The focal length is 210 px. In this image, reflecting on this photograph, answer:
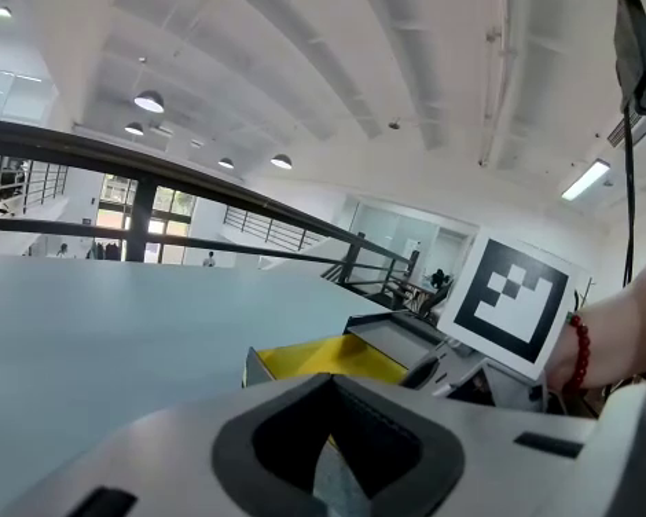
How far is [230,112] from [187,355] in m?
5.786

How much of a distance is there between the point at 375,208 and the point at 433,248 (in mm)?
1769

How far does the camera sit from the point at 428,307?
1676mm

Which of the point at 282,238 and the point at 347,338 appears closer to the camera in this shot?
the point at 347,338

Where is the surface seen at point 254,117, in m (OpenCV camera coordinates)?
(-1.681, -3.507, 4.576)

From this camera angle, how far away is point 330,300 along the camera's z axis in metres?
0.636

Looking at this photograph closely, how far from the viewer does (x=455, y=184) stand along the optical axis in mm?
3947

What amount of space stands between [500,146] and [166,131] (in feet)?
24.476

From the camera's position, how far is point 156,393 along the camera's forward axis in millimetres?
146

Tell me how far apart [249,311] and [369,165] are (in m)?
5.199

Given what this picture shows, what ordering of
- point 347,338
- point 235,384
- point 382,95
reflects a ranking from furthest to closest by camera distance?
point 382,95, point 347,338, point 235,384

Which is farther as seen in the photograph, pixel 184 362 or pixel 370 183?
pixel 370 183

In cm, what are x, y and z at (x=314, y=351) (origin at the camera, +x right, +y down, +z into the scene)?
(-1.3, 12.8, 26.9)

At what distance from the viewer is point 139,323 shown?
231 millimetres

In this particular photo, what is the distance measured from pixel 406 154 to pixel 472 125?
1683mm

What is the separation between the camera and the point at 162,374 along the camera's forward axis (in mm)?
172

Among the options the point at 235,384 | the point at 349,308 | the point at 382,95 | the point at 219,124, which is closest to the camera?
the point at 235,384

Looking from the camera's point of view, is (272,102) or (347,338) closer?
(347,338)

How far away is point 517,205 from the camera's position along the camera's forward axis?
3321 mm

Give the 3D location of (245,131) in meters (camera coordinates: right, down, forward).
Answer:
(-2.133, -3.529, 5.166)

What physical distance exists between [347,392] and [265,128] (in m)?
6.253

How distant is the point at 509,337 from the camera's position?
0.079 meters

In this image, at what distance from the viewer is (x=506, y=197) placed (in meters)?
3.431
